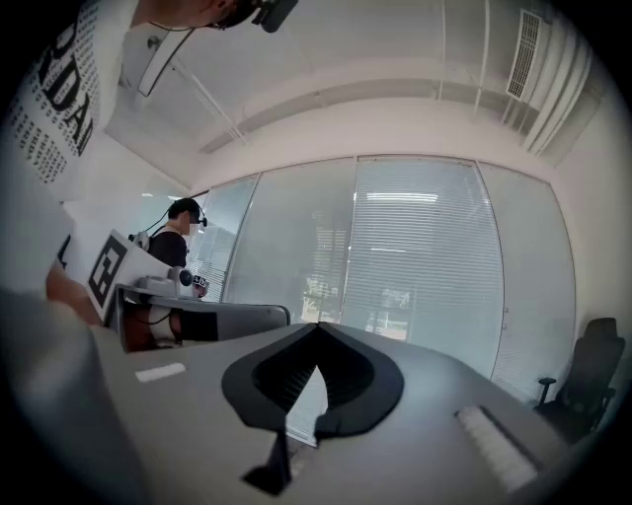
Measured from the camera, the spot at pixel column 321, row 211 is 1108 mm away.
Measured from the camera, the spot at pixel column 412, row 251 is 832 mm away.
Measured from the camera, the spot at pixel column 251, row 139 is 1762 mm away.
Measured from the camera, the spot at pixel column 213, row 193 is 1741 mm away.
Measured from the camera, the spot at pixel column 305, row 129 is 1427 mm away.
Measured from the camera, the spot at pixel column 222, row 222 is 1489 mm away.
